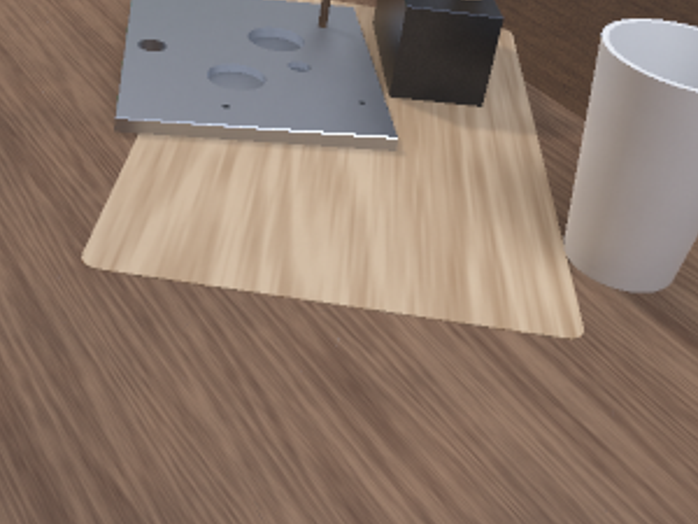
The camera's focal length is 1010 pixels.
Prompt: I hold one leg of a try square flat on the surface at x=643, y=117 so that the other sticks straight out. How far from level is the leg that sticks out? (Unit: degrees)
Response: 6°

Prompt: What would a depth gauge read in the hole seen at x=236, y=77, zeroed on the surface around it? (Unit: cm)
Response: 0.5 cm

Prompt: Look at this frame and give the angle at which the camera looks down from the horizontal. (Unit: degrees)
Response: 35°

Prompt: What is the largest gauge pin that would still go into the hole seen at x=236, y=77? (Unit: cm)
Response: 3.5 cm

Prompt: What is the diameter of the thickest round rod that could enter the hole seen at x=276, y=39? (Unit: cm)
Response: 3.7 cm

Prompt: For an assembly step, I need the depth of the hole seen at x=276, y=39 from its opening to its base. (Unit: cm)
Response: 0.7 cm

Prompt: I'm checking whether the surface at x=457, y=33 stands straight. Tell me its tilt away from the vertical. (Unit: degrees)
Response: 0°

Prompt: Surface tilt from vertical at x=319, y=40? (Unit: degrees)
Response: 90°

